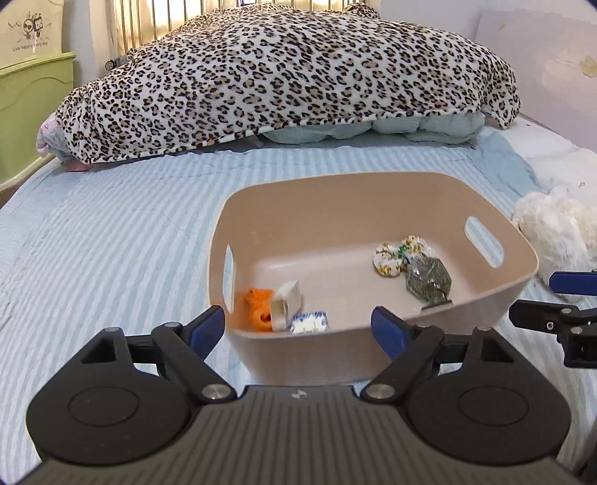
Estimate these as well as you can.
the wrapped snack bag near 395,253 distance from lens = 0.346 metres.
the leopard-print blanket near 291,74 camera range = 0.557 metres.
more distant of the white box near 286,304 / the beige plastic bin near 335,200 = The beige plastic bin.
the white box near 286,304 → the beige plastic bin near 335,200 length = 0.144 metres.
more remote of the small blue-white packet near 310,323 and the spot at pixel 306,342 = The small blue-white packet near 310,323.
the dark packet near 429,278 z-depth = 0.302 metres.
